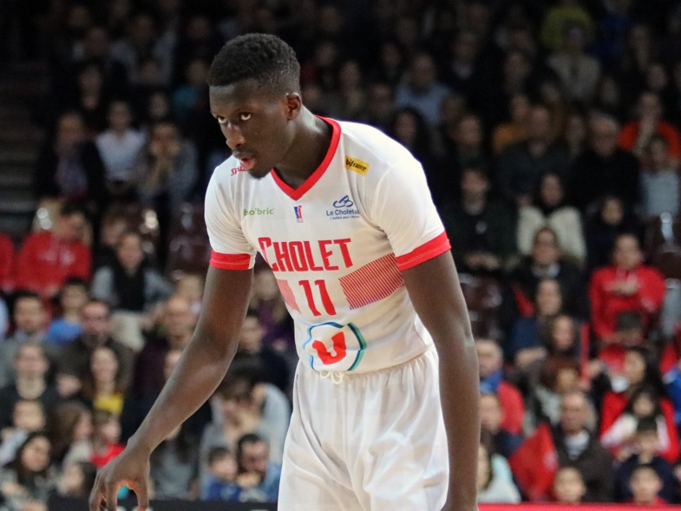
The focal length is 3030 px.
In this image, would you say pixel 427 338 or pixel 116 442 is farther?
pixel 116 442

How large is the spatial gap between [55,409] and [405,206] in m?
11.5

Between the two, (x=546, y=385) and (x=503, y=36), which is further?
(x=503, y=36)

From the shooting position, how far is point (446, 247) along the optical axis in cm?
888

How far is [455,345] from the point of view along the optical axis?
865 centimetres

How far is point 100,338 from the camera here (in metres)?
21.8

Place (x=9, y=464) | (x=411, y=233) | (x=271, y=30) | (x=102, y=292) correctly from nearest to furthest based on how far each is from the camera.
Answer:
(x=411, y=233) < (x=9, y=464) < (x=102, y=292) < (x=271, y=30)

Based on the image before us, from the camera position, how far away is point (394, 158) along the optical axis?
915cm

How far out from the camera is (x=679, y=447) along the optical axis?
69.8ft

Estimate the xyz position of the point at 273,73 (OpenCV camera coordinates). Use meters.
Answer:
(-0.19, -0.53, 8.78)

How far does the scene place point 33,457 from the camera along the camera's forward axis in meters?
19.5

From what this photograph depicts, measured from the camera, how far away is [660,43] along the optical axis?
101 feet

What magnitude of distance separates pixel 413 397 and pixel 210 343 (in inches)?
35.5

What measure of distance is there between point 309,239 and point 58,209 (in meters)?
16.7

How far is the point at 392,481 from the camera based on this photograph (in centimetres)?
893

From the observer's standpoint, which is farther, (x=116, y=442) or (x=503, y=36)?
(x=503, y=36)

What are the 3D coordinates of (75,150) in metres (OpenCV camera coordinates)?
(-2.36, -0.93, 26.94)

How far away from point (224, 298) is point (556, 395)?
11.7 m

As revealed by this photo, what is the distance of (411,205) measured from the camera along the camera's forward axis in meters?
8.94

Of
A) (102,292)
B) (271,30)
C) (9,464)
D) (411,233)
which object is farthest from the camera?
(271,30)

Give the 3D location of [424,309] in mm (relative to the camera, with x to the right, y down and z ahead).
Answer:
(245, 156, 8811)

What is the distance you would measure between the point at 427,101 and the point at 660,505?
11099 mm

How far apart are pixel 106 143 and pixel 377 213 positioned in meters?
18.2
